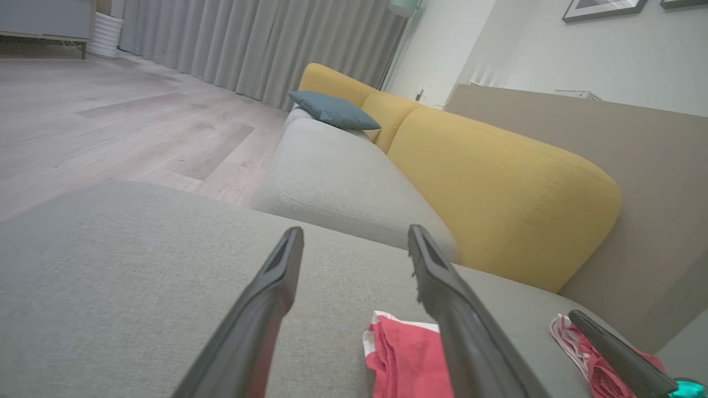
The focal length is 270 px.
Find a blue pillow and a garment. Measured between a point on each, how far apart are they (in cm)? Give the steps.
Blue pillow: at (334, 111), depth ≈ 163.6 cm
Garment: at (407, 359), depth ≈ 22.4 cm
Gap across the image ≈ 74.8 cm
Depth gap = 163.6 − 22.4 = 141.2 cm
Total distance = √(gap across the image² + depth gap²) = √(74.8² + 141.2²) = 159.8 cm
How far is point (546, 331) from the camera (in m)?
0.42
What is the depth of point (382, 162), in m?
1.19
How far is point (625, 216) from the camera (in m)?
0.71
